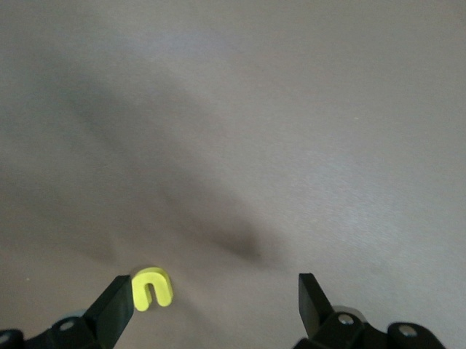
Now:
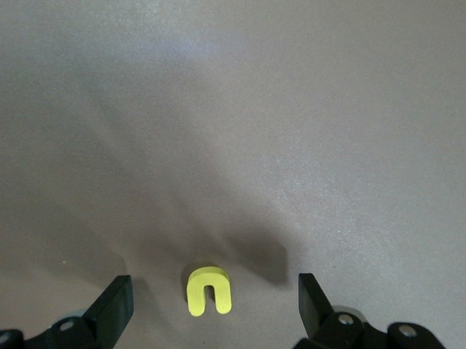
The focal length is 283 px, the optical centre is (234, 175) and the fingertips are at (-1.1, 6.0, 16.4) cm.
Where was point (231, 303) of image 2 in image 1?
[171, 297]
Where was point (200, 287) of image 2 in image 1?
[142, 285]
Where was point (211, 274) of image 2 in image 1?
[150, 273]
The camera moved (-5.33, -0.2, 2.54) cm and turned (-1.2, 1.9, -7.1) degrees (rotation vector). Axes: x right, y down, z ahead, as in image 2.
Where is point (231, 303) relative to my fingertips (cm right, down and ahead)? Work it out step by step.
Match in image 1: (171, 297)
Lens distortion: small
Corrected for the turn = (171, 297) rotated by (1.2, -1.9, 7.1) degrees = (147, 282)
Disparity in x = 147 - 231 = -84 px
Pixels from centre = 147 - 234 = -87 px
Depth = (focal length × move right - pixels from centre × move ahead) / disparity = (283 × (-5.33) - (-87) × 2.54) / (-84) = (-1508.39 - (-220.98)) / (-84) = -1287.41 / (-84) = 15.3 cm
Right of the camera = (x - centre x) × depth / focal length = (231 - 234) × 15.3 / 283 = -0.2 cm
Down from the camera = (y - centre y) × depth / focal length = (303 - 175) × 15.3 / 283 = 6.9 cm
From the fingertips = (right, down, depth) - fingertips = (-0.2, 6.9, 15.3) - (-1.1, 6.0, 16.4) = (0.9, 0.9, -1.1) cm
If I closed now, would that point be between the fingertips? yes
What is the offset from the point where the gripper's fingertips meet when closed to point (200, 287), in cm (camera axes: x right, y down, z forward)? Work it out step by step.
Match in image 1: (142, 285)
Lens distortion: small
Corrected for the turn = (142, 285) rotated by (1.2, -1.9, 7.1) degrees = (120, 267)
Disparity in x = 120 - 200 = -80 px
Pixels from centre = 120 - 234 = -114 px
Depth = (focal length × move right - pixels from centre × move ahead) / disparity = (283 × (-5.33) - (-114) × 2.54) / (-80) = (-1508.39 - (-289.56)) / (-80) = -1218.83 / (-80) = 15.2 cm
Right of the camera = (x - centre x) × depth / focal length = (200 - 234) × 15.2 / 283 = -1.8 cm
Down from the camera = (y - centre y) × depth / focal length = (287 - 175) × 15.2 / 283 = 6.0 cm
From the fingertips = (right, down, depth) - fingertips = (-1.8, 6.0, 15.2) - (-1.1, 6.0, 16.4) = (-0.7, 0.0, -1.2) cm
If I closed now, would that point be between the fingertips? yes
